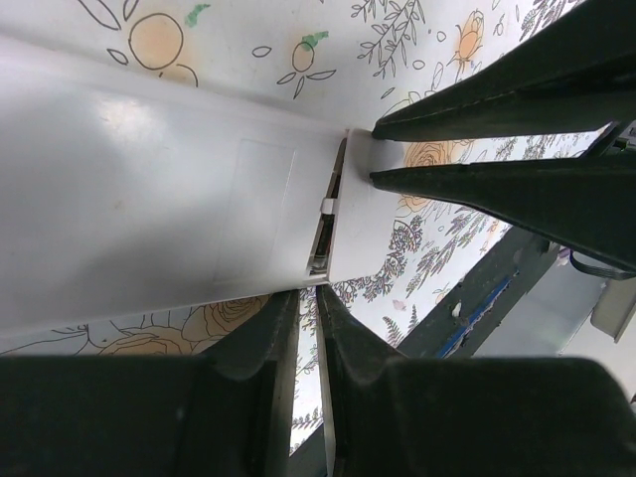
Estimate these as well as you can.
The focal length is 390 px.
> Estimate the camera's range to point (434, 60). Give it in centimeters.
Around 15.3 centimeters.
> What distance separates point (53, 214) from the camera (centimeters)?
Around 7.1 centimeters.
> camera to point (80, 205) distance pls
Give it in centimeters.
Its depth is about 7.4 centimeters.
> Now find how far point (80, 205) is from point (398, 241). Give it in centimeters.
About 14.5 centimeters apart.
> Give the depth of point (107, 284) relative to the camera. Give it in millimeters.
Roughly 82 millimeters from the viewpoint.
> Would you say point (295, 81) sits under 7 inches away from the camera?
yes
